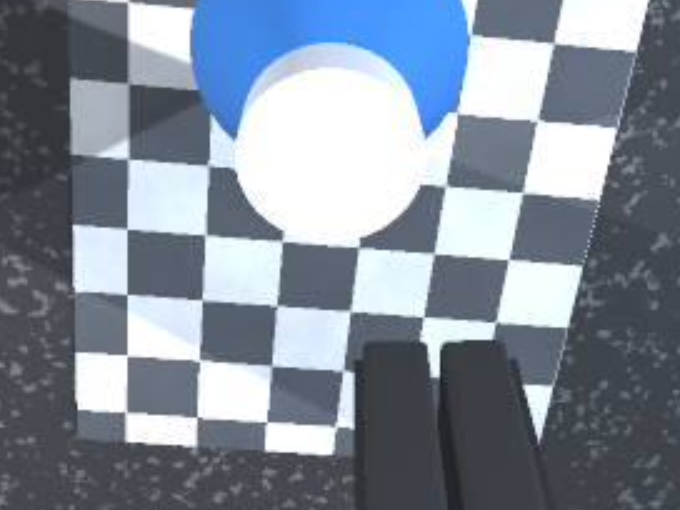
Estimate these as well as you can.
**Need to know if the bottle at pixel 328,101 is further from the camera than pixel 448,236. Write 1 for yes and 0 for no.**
0

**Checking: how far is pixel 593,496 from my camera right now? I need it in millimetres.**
429 mm.

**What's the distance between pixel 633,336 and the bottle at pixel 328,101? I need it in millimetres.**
289 mm.

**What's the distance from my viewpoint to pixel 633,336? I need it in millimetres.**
380 mm.

